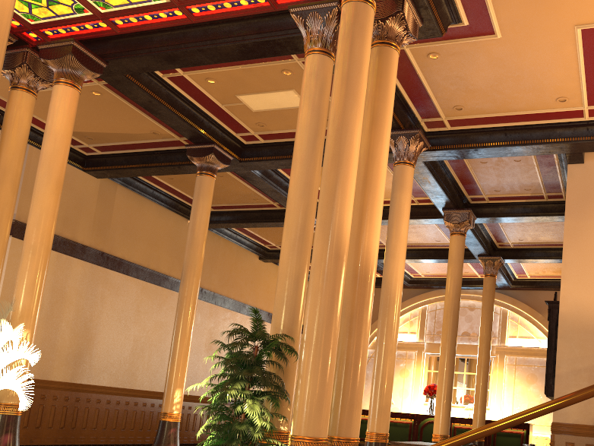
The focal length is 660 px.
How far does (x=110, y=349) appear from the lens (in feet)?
52.0

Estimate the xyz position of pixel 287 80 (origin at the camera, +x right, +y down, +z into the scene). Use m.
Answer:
(-0.14, -2.19, 10.83)

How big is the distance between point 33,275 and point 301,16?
15.8 feet

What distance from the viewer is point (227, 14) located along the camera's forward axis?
927 centimetres

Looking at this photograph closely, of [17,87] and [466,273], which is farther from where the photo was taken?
[466,273]

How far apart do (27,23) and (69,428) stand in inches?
333

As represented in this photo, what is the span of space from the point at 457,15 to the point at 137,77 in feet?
16.8

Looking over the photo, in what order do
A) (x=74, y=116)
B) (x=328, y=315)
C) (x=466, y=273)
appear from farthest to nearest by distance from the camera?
1. (x=466, y=273)
2. (x=74, y=116)
3. (x=328, y=315)

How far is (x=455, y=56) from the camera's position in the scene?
9428 millimetres

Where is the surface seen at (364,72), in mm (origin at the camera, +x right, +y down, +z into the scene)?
(692, -1518, 6983)

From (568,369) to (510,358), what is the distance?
37.7 ft

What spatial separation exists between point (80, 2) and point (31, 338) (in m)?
4.43

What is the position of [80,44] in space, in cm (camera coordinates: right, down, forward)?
(-297, -241, 1001)

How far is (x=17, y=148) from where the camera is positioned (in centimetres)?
1022

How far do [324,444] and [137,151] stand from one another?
999 cm

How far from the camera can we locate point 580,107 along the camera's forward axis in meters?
10.2

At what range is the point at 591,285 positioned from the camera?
1071cm

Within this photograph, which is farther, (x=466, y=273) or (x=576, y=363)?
(x=466, y=273)

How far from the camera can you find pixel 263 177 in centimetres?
1441

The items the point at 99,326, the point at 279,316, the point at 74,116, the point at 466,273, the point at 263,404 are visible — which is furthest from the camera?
the point at 466,273

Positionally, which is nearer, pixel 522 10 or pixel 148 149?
pixel 522 10

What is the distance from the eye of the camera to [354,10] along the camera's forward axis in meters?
7.10

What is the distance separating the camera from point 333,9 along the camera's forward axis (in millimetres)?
8133
